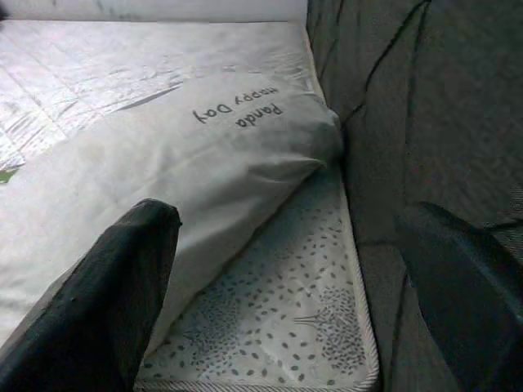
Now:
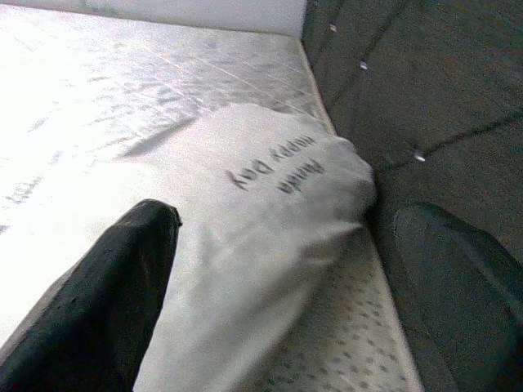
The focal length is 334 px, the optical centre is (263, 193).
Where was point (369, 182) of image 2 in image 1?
[331, 125]
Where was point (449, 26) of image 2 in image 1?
out of view
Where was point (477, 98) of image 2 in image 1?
[388, 26]
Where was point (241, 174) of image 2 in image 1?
[203, 112]
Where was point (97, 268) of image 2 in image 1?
on the gripper
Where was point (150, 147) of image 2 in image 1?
[139, 104]
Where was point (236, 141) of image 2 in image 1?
[207, 92]
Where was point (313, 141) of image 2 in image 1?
[277, 91]
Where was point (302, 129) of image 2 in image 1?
[272, 83]
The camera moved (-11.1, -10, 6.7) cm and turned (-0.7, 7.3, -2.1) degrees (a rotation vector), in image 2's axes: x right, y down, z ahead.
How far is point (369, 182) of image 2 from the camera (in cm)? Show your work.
Same point in image 1: (331, 125)
Lens distortion: small
Corrected for the turn = (331, 125) rotated by (0.7, -7.3, 2.1) degrees = (290, 124)
Shift in x = 290 - 369 = -79 px
Pixels from centre = 290 - 263 = 27 px
Depth = (focal length * move right - pixels from centre * move ahead) / shift = (334 * (-11.1) - 27 * 6.7) / (-79) = (-3707.4 - 180.9) / (-79) = -3888.3 / (-79) = 49.2 cm
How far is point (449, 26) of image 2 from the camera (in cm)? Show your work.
Same point in image 1: out of view, so can't triangulate
Depth by eye ~ 38.7 cm
